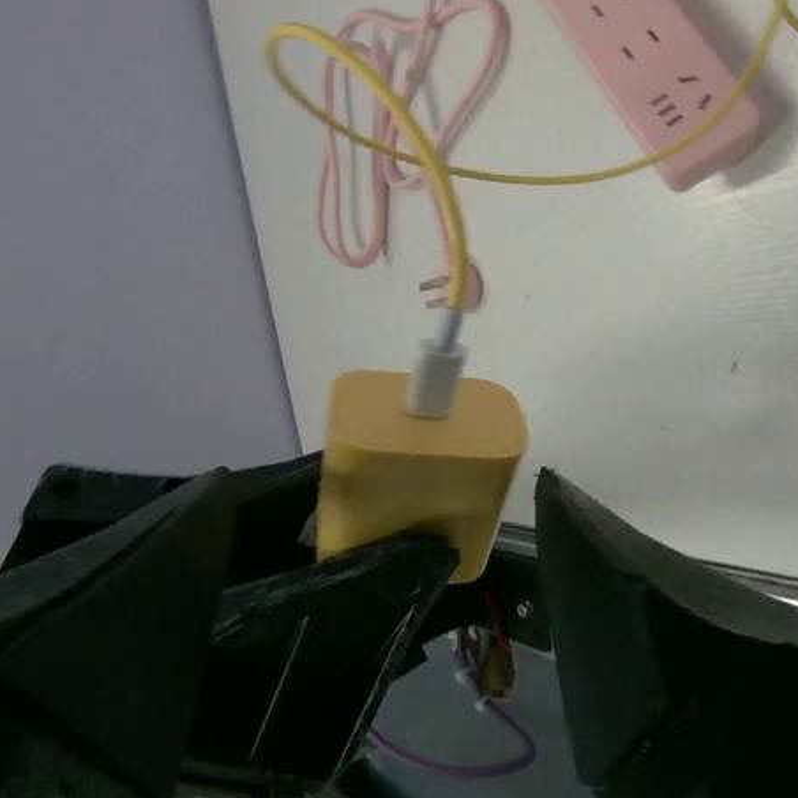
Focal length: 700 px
gripper needs to avoid the pink power strip — move left or right? left
In camera terms, the target is the plug at <419, 452>: what left/right, up/down and forward/back move should the pink power strip at <657, 73> make to get there? [inches] No need to be exact. 4 left / 6 down / 7 back
